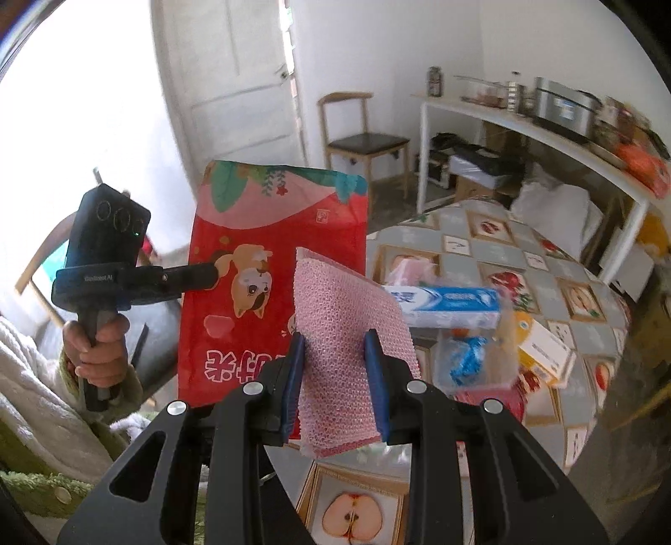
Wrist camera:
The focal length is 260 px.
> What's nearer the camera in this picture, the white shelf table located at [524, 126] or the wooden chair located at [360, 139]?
The white shelf table
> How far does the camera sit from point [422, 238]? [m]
0.541m
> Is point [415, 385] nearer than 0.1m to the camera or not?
Yes
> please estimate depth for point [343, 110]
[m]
1.391m
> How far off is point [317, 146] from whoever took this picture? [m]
1.570m
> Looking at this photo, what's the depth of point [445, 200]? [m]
1.522m
